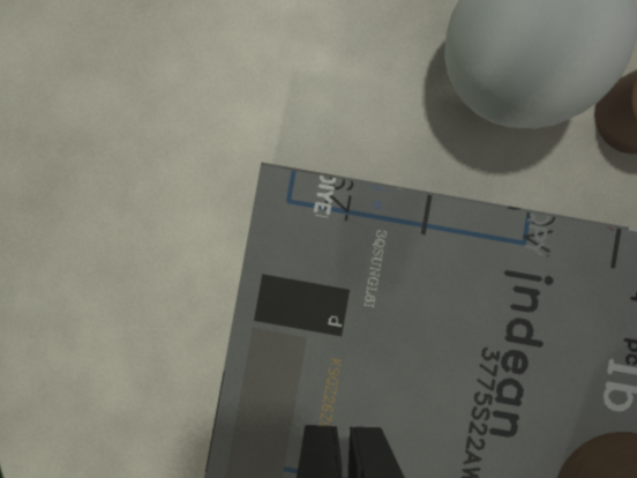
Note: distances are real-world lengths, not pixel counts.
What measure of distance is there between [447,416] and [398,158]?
8.9 centimetres

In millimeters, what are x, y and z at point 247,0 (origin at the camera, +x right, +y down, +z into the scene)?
(-27, -89, 176)

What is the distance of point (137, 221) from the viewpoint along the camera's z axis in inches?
6.91

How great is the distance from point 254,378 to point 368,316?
0.126 ft

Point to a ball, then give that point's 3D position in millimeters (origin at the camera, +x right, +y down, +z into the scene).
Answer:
(541, 36), at (59, -54, 127)

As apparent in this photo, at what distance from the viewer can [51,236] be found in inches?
6.88

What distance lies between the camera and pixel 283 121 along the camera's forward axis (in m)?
0.177

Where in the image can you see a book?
(437, 338)

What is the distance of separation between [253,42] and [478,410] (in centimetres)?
14.6

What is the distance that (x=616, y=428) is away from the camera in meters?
0.145

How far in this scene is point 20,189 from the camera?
174 mm

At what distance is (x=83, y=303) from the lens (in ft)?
0.575

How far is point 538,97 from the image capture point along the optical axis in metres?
0.137

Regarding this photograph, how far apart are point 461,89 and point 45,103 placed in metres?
0.149

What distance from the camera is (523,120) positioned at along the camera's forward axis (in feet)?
0.484

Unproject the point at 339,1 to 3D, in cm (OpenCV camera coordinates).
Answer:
(0.8, -8.9, 17.7)
